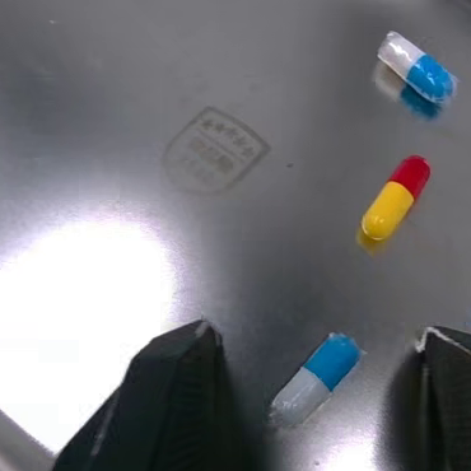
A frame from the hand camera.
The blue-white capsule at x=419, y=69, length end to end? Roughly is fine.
2 cm
